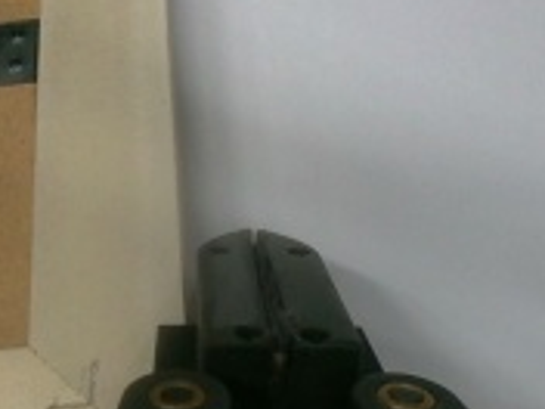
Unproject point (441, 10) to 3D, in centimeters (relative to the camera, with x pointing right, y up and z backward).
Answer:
(3.5, 4.1, -15.4)

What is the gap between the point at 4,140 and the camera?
143 millimetres

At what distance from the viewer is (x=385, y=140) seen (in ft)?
0.453

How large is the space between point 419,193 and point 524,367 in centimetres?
3.6

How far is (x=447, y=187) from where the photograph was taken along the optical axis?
0.133 m

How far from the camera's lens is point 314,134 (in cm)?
13.9

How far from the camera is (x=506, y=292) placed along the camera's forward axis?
0.123m

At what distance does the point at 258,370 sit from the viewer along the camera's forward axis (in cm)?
7.5

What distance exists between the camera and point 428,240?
5.03 inches

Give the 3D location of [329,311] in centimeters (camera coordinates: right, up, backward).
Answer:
(0.7, -1.3, -8.2)

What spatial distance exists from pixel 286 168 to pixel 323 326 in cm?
6.0

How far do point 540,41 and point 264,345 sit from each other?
4.18 inches

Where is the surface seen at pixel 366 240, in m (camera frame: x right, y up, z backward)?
(0.017, -0.007, -0.128)

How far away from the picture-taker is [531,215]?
131 millimetres

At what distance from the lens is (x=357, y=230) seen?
12.9 centimetres

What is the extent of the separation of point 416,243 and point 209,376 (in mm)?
65

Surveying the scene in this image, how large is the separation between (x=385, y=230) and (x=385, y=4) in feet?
0.180
